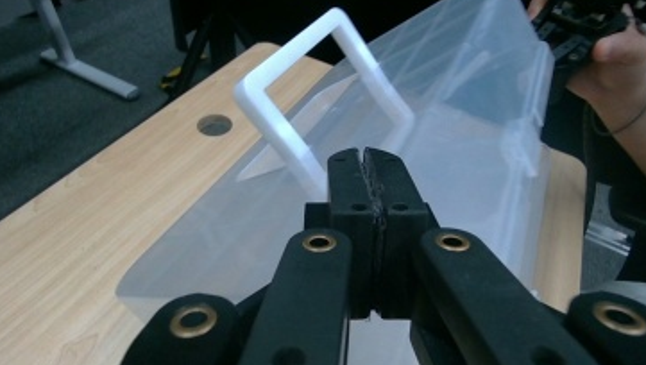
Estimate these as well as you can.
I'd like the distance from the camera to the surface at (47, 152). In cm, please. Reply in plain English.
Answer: The camera sees the surface at (47, 152) at a depth of 138.2 centimeters.
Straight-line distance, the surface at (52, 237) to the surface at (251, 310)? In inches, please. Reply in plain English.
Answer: The distance of the surface at (52, 237) from the surface at (251, 310) is about 17.6 inches.
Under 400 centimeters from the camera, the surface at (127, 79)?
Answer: yes
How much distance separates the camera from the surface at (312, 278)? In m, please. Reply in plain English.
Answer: The distance between the lens and the surface at (312, 278) is 0.067 meters.
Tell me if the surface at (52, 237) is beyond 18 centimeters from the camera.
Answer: yes
